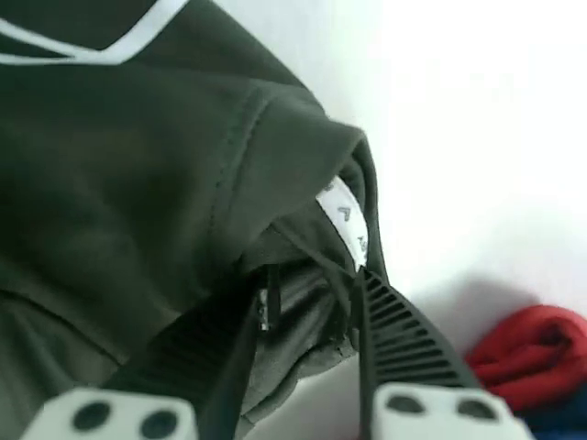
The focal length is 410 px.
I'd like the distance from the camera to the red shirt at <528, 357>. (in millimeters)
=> 130 mm
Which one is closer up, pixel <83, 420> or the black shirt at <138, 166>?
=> pixel <83, 420>
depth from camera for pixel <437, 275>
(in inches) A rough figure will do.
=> 6 in
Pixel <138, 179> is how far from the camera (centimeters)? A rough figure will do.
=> 13 cm
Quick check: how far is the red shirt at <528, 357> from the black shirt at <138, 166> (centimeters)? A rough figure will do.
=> 14 cm
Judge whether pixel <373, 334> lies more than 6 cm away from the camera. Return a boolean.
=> true
